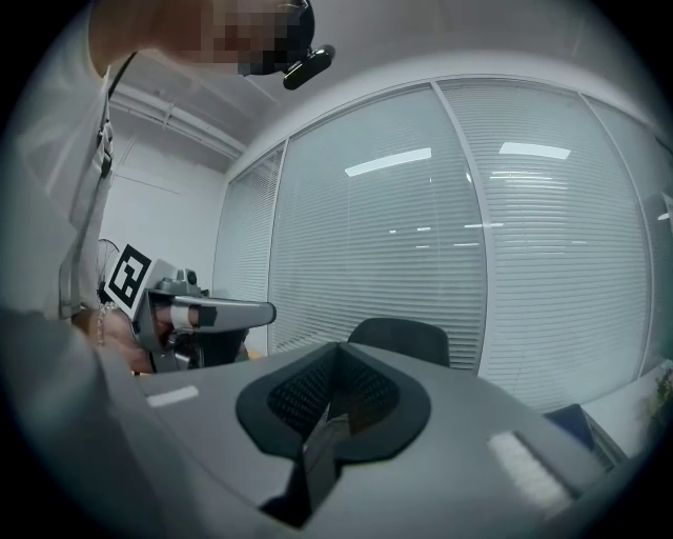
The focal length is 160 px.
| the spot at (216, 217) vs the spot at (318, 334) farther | the spot at (216, 217) |
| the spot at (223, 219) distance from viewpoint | 1532 mm |
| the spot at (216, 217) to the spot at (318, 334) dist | 1955 mm |
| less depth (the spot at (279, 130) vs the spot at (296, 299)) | the spot at (296, 299) |
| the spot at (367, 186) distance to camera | 691 mm |
